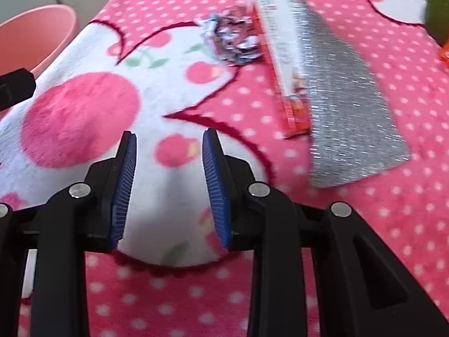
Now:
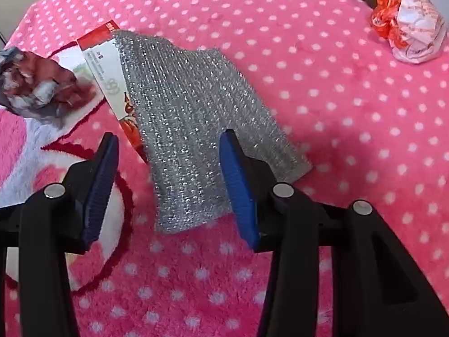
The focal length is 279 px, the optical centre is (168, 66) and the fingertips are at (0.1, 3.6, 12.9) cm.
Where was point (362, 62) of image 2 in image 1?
[434, 84]
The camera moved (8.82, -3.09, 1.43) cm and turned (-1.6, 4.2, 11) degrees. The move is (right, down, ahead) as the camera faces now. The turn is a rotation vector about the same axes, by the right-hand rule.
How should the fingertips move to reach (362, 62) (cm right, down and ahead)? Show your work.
Same point in image 1: (434, 84)
Lens distortion: too large to triangulate
Depth ≈ 17.0 cm
Right of the camera ≈ 14.4 cm
Down from the camera ≈ -0.3 cm
Offset = (right, down, depth) - fingertips = (14.4, -0.3, 17.0) - (0.1, 3.6, 12.9) = (14.3, -3.9, 4.1) cm
Is that point where the fingertips would close? no
